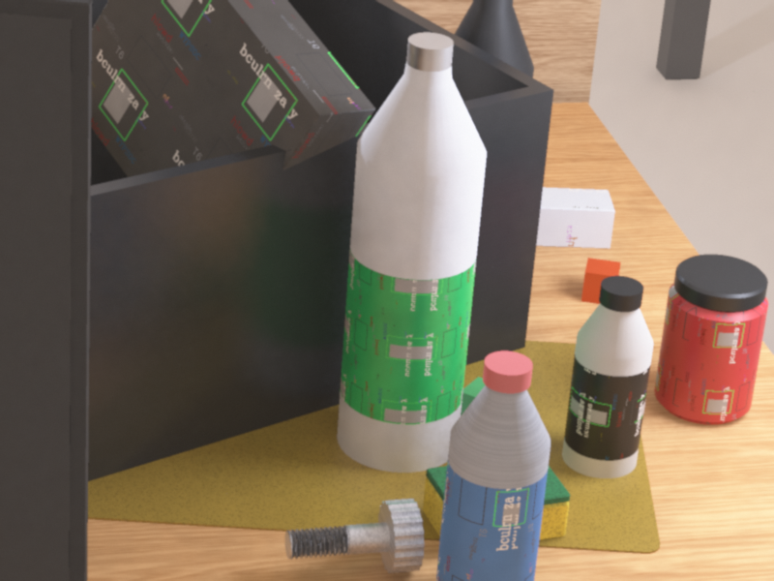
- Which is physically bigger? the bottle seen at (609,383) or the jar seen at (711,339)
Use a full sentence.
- Out of the bottle seen at (609,383) and the jar seen at (711,339), the one that is bigger in person is the bottle.
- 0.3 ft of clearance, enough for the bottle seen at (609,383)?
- Yes
